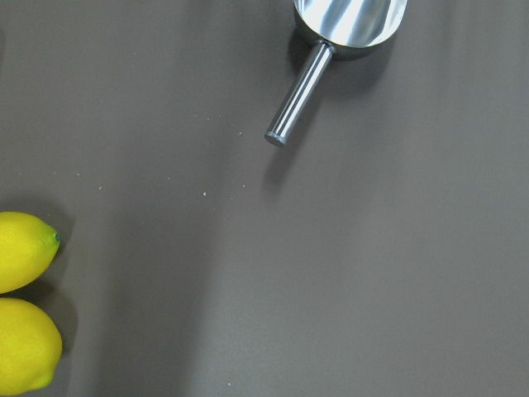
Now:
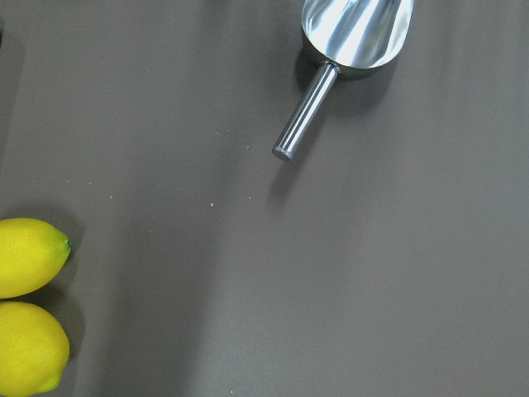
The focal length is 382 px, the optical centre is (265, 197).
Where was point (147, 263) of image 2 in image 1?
[139, 255]
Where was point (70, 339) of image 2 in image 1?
[63, 335]
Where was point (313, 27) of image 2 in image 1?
[306, 5]
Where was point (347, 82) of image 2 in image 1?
[343, 62]
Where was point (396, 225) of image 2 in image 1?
[395, 211]
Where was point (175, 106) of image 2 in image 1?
[164, 92]
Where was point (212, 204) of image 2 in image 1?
[204, 193]
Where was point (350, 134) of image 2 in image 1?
[347, 117]
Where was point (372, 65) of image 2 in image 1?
[369, 44]
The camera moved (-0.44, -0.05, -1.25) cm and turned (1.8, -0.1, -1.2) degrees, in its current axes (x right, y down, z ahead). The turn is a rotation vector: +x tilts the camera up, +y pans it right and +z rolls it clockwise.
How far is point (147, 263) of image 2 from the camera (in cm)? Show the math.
Match in image 1: (139, 255)
Lens distortion: small
With the camera's turn undone = (139, 255) rotated by (-1.8, 0.1, 1.2) degrees = (138, 265)
Shift in x = 138 − 147 = -9 px, too small to triangulate
Depth by eye ≈ 36.9 cm
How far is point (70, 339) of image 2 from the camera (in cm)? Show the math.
Match in image 1: (63, 335)
Lens distortion: small
With the camera's turn undone = (63, 335) rotated by (-1.8, 0.1, 1.2) degrees = (58, 344)
Shift in x = 58 − 70 = -12 px
Pixels from centre = 58 − 265 = -207 px
Depth = (focal length × move right − pixels from centre × move ahead) ÷ shift = (382 × (-0.44) − (-207) × (-1.25)) ÷ (-12) = (-168.08 − 258.75) ÷ (-12) = -426.83 ÷ (-12) = 35.6 cm
